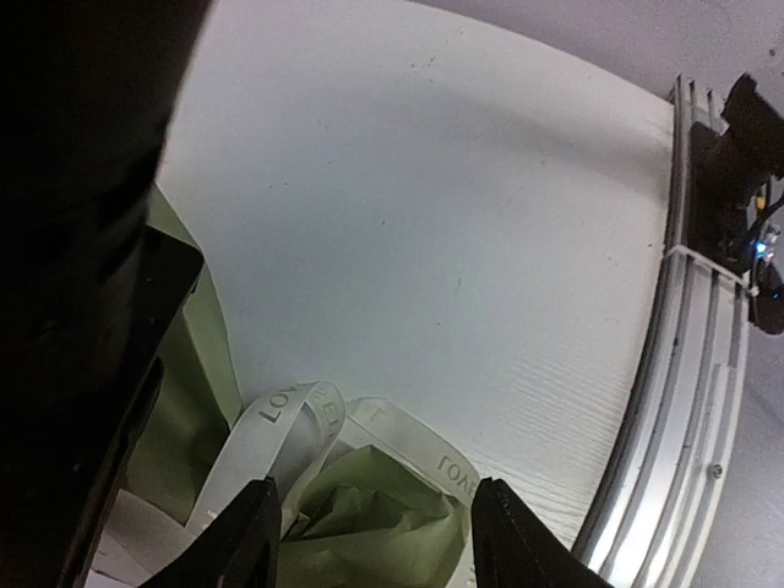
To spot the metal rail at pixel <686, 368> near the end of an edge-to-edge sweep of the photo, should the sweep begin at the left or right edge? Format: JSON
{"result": "left"}
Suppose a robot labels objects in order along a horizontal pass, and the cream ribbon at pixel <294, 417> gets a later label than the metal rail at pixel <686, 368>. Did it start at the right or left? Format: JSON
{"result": "right"}
